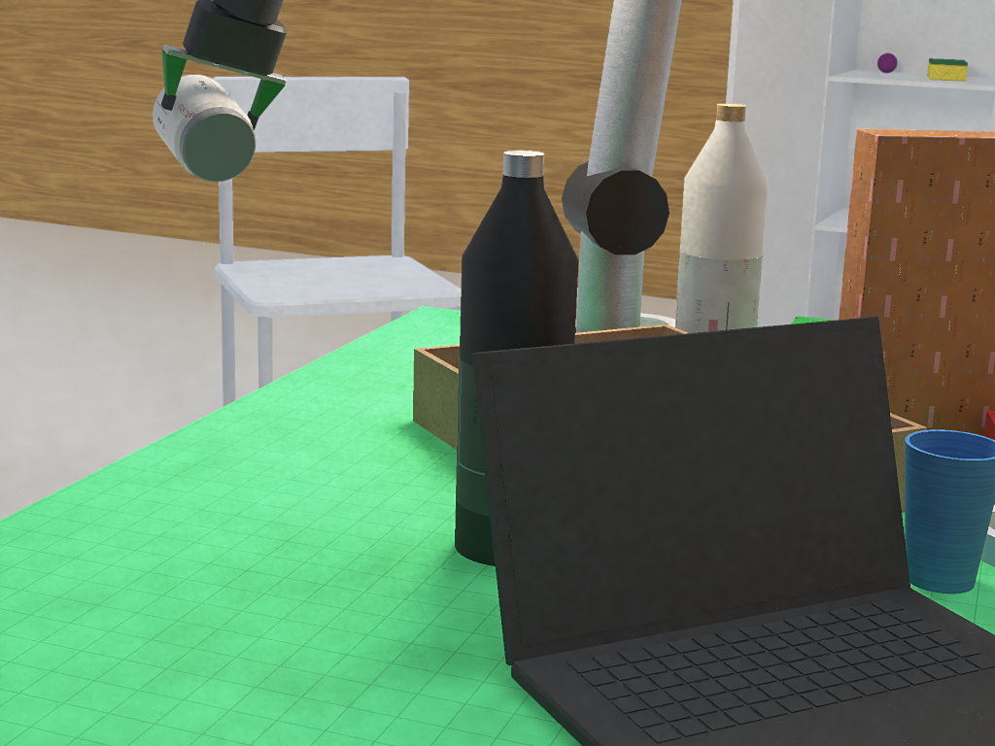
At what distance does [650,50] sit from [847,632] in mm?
786

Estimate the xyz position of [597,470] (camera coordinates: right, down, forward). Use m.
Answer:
(0.067, 0.065, 0.993)

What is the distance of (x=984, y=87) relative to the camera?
2821mm

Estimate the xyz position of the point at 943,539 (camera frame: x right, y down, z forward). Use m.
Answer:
(0.331, 0.123, 1.101)

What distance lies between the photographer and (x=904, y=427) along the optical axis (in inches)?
49.90

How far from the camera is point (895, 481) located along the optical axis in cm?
109.8

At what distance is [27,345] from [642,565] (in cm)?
356.7

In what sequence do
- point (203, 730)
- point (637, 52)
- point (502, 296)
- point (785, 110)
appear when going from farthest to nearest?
point (785, 110) → point (637, 52) → point (502, 296) → point (203, 730)

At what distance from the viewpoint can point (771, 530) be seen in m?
1.05

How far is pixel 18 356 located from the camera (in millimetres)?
4143

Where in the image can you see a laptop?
(718, 545)

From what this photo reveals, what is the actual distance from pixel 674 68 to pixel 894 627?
4.10 metres

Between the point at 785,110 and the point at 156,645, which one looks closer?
the point at 156,645

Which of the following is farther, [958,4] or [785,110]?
[958,4]

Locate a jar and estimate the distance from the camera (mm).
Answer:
(206, 129), 1497 mm

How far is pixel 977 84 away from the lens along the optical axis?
285.8 centimetres

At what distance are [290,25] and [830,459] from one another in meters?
4.74

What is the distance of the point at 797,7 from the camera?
2811 millimetres

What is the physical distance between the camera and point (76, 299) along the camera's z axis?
4837mm
